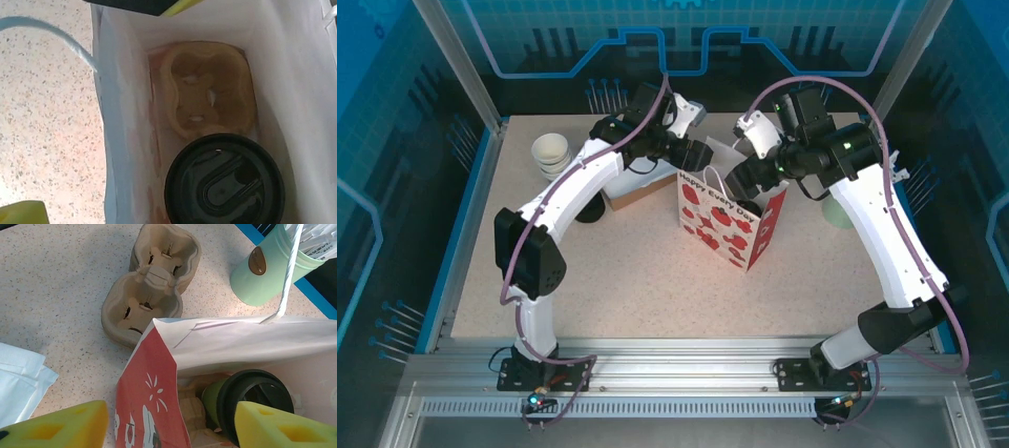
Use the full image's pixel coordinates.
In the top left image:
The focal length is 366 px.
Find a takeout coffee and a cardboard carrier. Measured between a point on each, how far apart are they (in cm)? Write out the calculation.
Takeout coffee: at (226, 195), depth ≈ 26.0 cm
Cardboard carrier: at (203, 87), depth ≈ 41.1 cm
Gap in the image plane ≈ 7.6 cm
Depth gap = 41.1 - 26.0 = 15.1 cm
Total distance = √(gap in the image plane² + depth gap²) = √(7.6² + 15.1²) = 16.9 cm
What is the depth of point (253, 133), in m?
0.39
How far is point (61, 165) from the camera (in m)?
0.41
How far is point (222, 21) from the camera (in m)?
0.32
